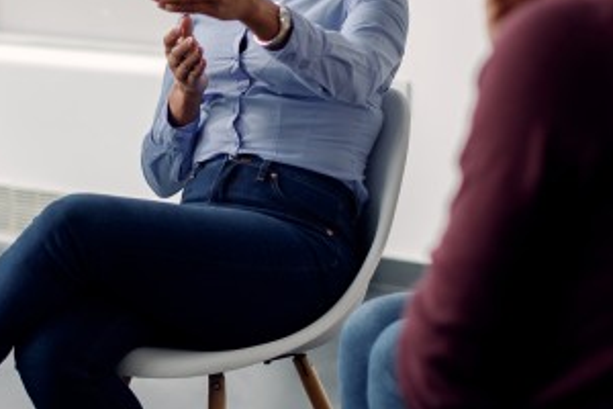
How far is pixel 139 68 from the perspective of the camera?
5.11 metres

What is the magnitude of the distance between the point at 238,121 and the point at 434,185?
1.99 m

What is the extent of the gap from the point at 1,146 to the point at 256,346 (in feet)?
9.79

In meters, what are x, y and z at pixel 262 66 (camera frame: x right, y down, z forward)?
(-0.07, -0.23, 2.85)

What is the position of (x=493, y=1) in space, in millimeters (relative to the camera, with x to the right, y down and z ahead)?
(198, -216, 1832)

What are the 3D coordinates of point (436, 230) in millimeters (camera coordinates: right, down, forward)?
(358, 71, 4793)

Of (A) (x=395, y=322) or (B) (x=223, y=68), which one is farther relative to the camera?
(B) (x=223, y=68)

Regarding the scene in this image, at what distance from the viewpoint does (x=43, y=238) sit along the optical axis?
2555 millimetres

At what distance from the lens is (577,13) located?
1.42 m

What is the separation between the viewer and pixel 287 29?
8.91ft

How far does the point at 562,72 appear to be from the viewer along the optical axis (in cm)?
140

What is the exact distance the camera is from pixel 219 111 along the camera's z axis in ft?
9.59

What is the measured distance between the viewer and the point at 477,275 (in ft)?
4.72

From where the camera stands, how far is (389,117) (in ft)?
9.41

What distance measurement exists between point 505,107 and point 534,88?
0.03 m

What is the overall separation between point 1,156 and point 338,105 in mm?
2782

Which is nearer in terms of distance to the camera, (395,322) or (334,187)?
(395,322)

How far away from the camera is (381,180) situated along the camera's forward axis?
9.19ft

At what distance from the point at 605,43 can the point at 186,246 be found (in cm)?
124

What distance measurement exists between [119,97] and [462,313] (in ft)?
12.4
